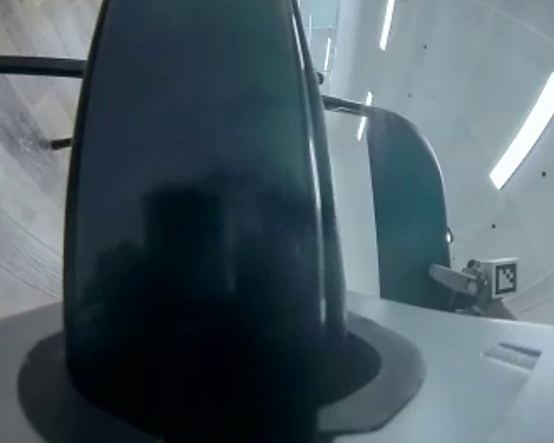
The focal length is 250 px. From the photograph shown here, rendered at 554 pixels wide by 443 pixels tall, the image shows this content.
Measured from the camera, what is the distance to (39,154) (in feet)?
1.198

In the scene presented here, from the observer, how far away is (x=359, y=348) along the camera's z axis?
0.243 feet

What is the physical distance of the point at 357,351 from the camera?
0.074 metres

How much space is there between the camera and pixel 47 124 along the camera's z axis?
1.216ft

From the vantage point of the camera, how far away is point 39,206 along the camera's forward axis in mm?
394

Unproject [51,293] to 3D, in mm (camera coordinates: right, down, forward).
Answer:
(-513, 204, 462)

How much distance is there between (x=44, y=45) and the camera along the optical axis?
0.291m

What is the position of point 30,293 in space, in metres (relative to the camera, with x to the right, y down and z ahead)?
(-0.504, 0.190, 0.394)

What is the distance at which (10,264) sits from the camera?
0.332 meters

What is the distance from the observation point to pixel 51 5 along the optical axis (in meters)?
0.261

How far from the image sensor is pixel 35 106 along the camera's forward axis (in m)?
0.323

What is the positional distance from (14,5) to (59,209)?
45.5 centimetres

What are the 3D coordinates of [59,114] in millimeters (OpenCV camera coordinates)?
(-482, -221, 398)
